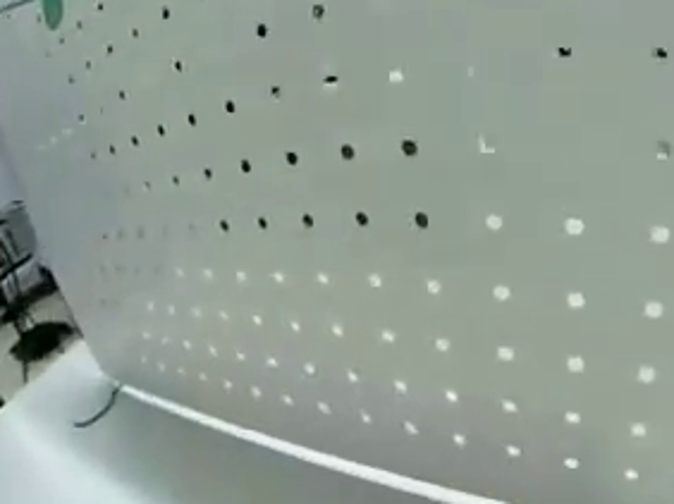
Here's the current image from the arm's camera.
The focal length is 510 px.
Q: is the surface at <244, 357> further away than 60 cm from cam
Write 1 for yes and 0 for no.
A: 0
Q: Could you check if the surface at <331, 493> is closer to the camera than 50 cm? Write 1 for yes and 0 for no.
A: 1
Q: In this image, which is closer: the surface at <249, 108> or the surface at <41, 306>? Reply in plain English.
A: Comparing the surface at <249, 108> with the surface at <41, 306>, the nearer to the camera is the surface at <249, 108>.
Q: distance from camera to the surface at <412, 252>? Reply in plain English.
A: In camera coordinates, the surface at <412, 252> has a depth of 17.8 cm.
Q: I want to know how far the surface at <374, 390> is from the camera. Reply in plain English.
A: The surface at <374, 390> sits 22.4 cm from the camera.
